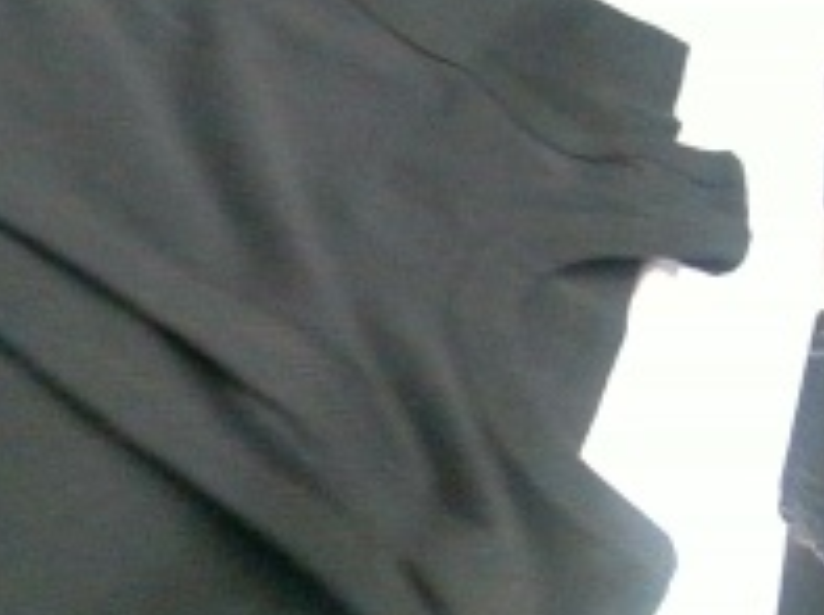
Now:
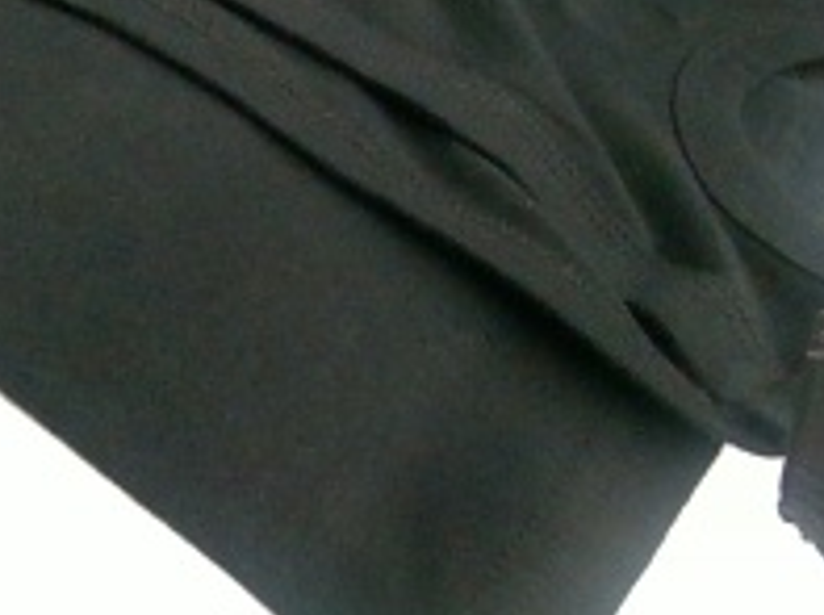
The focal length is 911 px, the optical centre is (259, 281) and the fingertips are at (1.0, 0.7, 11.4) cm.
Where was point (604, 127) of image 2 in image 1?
[384, 352]
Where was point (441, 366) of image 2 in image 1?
out of view
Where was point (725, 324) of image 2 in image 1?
[493, 584]
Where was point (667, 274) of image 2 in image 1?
[439, 529]
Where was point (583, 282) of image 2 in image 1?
[359, 543]
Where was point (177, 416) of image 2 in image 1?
out of view
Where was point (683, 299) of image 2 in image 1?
[455, 557]
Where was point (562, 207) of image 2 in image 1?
[340, 456]
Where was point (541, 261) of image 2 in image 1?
[318, 521]
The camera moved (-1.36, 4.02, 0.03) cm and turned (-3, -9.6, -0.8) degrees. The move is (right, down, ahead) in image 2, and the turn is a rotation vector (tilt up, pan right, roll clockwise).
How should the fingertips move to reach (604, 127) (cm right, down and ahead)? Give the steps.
In image 1: (384, 352)
Lens distortion: small
Without the rotation = (384, 352) rotated by (3, 9.6, 0.8) degrees = (543, 309)
Shift in y = 309 - 127 = 182 px
Pixels from centre = 309 - 281 = 28 px
Depth = (focal length * move down - pixels from centre * move ahead) / shift = (911 * 4.02 - 28 * 0.03) / 182 = (3662.22 - 0.84) / 182 = 3661.38 / 182 = 20.1 cm
Right of the camera = (x - centre x) * depth / focal length = (604 - 259) * 20.1 / 911 = 7.6 cm
Down from the camera = (y - centre y) * depth / focal length = (127 - 281) * 20.1 / 911 = -3.4 cm
Offset = (right, down, depth) - fingertips = (7.6, -3.4, 20.1) - (1.0, 0.7, 11.4) = (6.6, -4.1, 8.7) cm
Between the fingers? no
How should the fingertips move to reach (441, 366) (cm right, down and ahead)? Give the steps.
In image 1: out of view, so can't triangulate
Depth by eye: about 16.0 cm
Right of the camera = (x - centre x) * depth / focal length = (441 - 259) * 16.0 / 911 = 3.2 cm
Down from the camera = (y - centre y) * depth / focal length = (366 - 281) * 16.0 / 911 = 1.5 cm
Offset = (right, down, depth) - fingertips = (3.2, 1.5, 16.0) - (1.0, 0.7, 11.4) = (2.2, 0.8, 4.6) cm
Between the fingers? no
